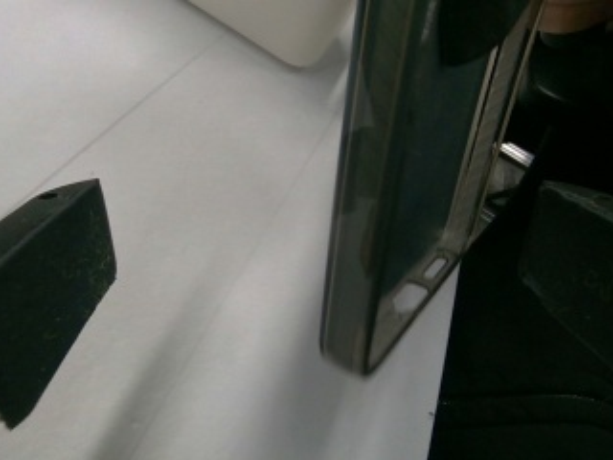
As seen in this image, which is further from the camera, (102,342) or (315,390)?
(315,390)

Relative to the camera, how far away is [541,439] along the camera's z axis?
0.195 m

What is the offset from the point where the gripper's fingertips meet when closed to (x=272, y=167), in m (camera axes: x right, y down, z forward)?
(-0.019, -0.030, 0.122)

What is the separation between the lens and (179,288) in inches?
6.84

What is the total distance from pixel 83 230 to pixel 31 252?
15mm

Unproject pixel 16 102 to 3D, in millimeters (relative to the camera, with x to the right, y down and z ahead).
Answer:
(-135, -59, 188)

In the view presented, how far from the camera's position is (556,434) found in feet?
0.643

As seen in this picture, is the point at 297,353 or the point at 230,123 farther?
the point at 230,123

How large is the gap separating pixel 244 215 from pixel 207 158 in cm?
3.8

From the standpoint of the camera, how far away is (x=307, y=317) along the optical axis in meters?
0.191

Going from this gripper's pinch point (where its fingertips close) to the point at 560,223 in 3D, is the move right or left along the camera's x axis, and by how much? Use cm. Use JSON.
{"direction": "right", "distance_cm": 4.9}

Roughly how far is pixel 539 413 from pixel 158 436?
0.175 meters

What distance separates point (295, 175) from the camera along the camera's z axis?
0.234m

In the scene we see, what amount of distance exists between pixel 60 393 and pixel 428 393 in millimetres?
154

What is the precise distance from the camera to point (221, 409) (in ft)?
0.514

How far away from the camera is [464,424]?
198 millimetres

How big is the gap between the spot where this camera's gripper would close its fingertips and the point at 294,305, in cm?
9.3

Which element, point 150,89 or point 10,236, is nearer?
point 10,236

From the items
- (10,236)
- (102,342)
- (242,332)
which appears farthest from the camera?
(242,332)

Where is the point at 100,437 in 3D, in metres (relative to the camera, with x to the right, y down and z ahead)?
(-0.070, 0.070, 0.137)

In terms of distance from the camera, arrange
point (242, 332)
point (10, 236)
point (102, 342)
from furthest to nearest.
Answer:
point (242, 332) > point (102, 342) > point (10, 236)

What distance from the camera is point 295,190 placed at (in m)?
0.228

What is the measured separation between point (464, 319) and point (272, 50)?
20.3cm

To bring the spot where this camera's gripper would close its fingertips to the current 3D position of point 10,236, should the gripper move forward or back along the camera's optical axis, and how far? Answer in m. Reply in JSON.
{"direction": "back", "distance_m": 0.046}

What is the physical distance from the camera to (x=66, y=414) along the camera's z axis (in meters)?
0.136

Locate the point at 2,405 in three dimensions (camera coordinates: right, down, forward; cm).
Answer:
(-4.3, 2.5, 5.7)

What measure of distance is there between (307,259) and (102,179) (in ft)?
0.337
